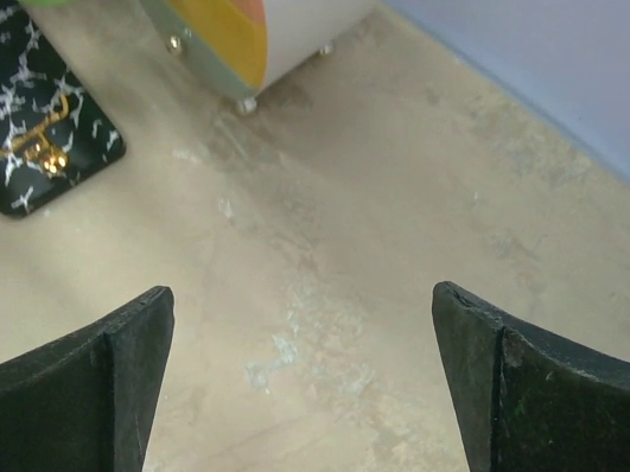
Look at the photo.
Farther one, the spot at pixel (x=45, y=374) or the spot at pixel (x=161, y=463)?
[a] the spot at pixel (x=45, y=374)
[b] the spot at pixel (x=161, y=463)
[b]
What is the depth value of the spot at pixel (x=322, y=39)?
[a] 93.1 centimetres
[b] 45.2 centimetres
[c] 21.9 centimetres
[d] 191.9 centimetres
[b]
i need the depth for the spot at pixel (x=48, y=135)
[a] 47.0 centimetres
[b] 24.5 centimetres
[a]
Depth to the spot at pixel (x=478, y=438), please.
[a] 11.0 centimetres
[b] 7.6 centimetres
[c] 5.3 centimetres
[d] 3.6 centimetres
[a]
please estimate depth for the spot at pixel (x=316, y=214)
[a] 32.3 centimetres
[b] 51.0 centimetres
[b]
Distance of the spot at pixel (x=322, y=39) relative to the spot at pixel (x=45, y=374)?
[a] 191.7 centimetres
[b] 402.9 centimetres
[c] 43.4 centimetres
[d] 91.2 centimetres
[c]
